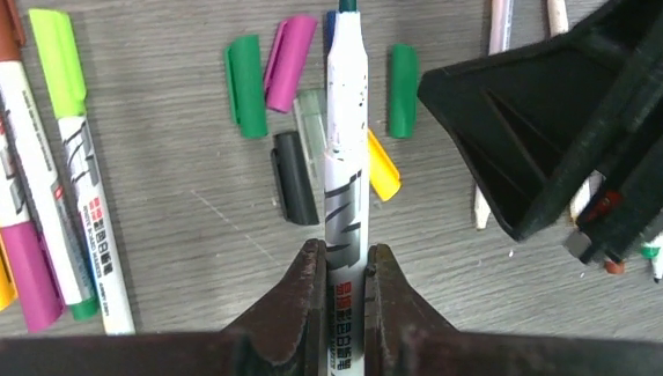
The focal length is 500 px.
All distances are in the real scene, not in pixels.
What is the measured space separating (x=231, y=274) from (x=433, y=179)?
105 mm

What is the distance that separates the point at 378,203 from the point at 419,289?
0.159 feet

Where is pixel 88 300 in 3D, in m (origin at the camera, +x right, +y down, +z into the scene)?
(-0.094, 0.043, 0.195)

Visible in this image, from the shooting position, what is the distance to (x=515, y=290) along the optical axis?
0.849 ft

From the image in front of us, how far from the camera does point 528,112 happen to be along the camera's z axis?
0.531 ft

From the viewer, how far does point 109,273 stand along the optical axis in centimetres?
19.5

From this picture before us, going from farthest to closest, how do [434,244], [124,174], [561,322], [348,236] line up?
1. [561,322]
2. [434,244]
3. [124,174]
4. [348,236]

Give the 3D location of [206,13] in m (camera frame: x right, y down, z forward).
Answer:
(-0.052, -0.072, 0.210)

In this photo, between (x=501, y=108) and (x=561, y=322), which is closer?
(x=501, y=108)

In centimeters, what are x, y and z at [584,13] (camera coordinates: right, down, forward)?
(13.5, -9.3, 26.1)

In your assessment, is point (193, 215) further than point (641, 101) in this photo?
Yes

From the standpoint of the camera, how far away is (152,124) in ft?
0.679

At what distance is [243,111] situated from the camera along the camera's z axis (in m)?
0.208

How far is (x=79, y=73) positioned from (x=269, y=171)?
82mm

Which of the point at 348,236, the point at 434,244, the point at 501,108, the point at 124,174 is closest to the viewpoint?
the point at 348,236

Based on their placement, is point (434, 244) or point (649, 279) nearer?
point (434, 244)

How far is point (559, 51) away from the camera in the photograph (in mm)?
144

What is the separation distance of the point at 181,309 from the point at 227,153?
0.227ft

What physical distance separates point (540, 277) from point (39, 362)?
267mm

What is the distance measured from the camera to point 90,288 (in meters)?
0.197

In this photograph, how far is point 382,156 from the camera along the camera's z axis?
22.5cm

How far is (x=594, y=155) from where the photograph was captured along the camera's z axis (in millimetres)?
139

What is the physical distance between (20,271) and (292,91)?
12.4 cm
